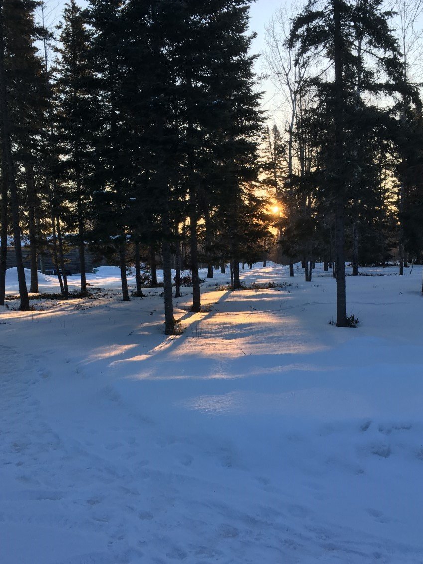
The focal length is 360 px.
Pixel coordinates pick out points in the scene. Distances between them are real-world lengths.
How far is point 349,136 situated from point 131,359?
25.3ft

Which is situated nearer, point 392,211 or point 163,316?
point 392,211

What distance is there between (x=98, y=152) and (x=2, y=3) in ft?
31.7

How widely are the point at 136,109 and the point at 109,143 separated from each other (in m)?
1.27

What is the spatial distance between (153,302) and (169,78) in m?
10.3

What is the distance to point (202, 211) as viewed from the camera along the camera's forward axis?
15045 millimetres

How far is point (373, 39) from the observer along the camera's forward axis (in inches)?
368

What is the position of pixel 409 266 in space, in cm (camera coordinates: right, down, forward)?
(2159, -168, 3887)

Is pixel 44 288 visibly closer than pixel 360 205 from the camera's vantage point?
No

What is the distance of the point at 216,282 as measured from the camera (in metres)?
28.9

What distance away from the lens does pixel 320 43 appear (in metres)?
9.52

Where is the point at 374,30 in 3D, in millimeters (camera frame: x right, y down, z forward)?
(4090, -6291, 9096)

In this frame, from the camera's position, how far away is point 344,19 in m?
9.37

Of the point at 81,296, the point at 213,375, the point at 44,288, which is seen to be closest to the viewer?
the point at 213,375

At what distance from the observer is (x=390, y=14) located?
9024 millimetres

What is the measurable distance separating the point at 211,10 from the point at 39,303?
15.6 m

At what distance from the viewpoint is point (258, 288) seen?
22.9m

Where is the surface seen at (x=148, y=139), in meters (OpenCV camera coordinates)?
(-1.77, -4.00, 10.24)

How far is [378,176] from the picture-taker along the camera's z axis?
10257 millimetres

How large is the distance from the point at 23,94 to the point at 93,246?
7119 mm

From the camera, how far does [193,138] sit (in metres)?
10.1

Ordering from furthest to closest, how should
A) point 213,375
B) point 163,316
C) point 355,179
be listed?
point 163,316
point 355,179
point 213,375

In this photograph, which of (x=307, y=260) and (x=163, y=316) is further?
(x=307, y=260)
